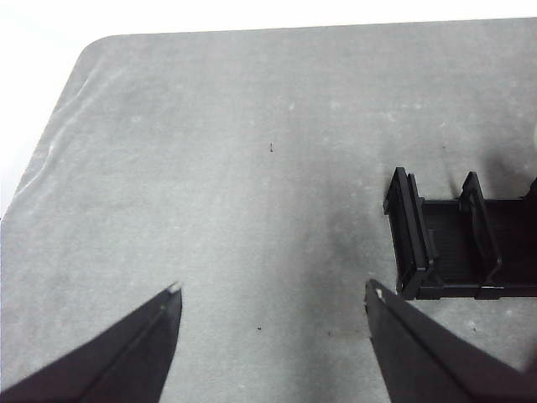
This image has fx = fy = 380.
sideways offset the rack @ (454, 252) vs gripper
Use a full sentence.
The lateral offset of the rack @ (454, 252) from the gripper fingertips is 200 millimeters to the right.
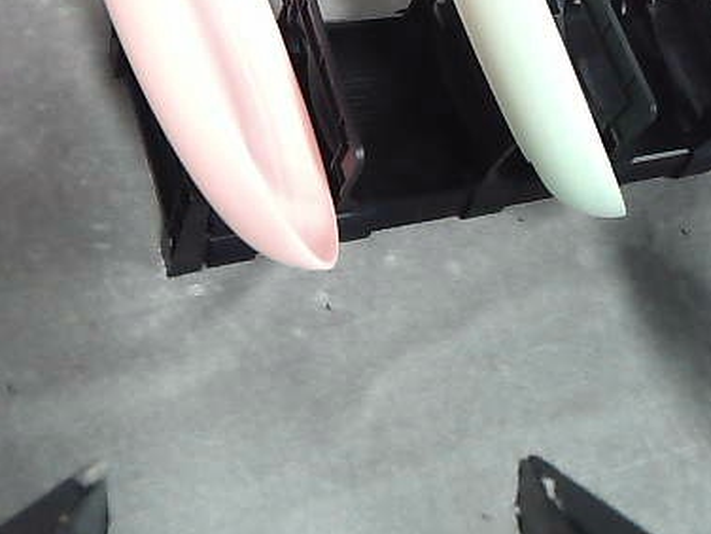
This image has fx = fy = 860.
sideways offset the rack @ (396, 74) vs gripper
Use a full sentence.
The lateral offset of the rack @ (396, 74) from the gripper fingertips is 42 millimeters to the right.
